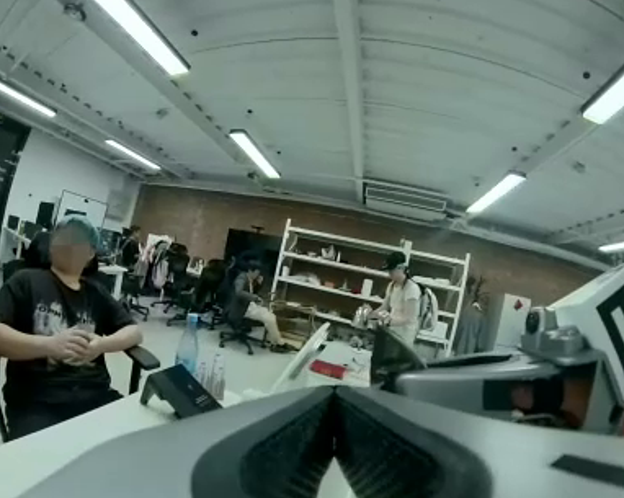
* **viewer distance to the point at x=240, y=120:** 9.8 ft.
* **viewer distance to the point at x=461, y=337:** 11.6 ft.
* **viewer distance to the point at x=245, y=183:** 15.4 ft.
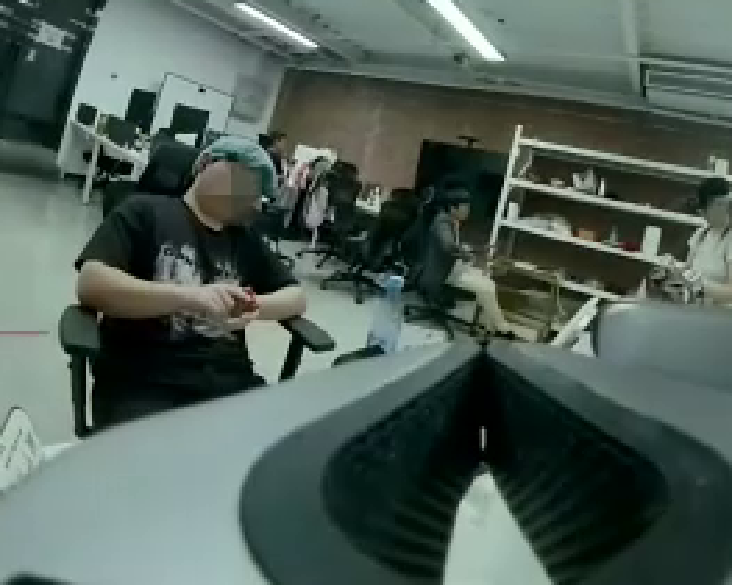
* **viewer distance to the point at x=335, y=29:** 14.9 ft.
* **viewer distance to the point at x=438, y=268:** 10.9 ft.
* **viewer distance to the point at x=190, y=20:** 14.8 ft.
